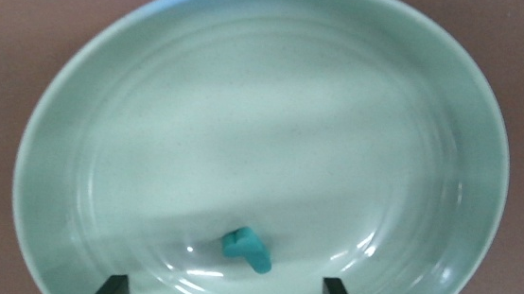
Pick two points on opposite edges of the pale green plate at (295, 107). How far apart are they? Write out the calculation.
True size: about 18.6 cm
Opposite edges: (15, 177), (507, 177)
Size in pixels = 507 - 15 = 492 px
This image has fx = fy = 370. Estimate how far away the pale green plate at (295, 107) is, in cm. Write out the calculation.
Depth = focal length * true size / size in pixels = 370 * 18.6 / 492 = 14.0 cm
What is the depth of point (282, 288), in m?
0.19
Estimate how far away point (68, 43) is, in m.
0.14
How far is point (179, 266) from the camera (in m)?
0.18
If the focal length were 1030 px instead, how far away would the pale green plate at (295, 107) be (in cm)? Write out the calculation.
Depth = focal length * true size / size in pixels = 1030 * 18.6 / 492 = 38.9 cm
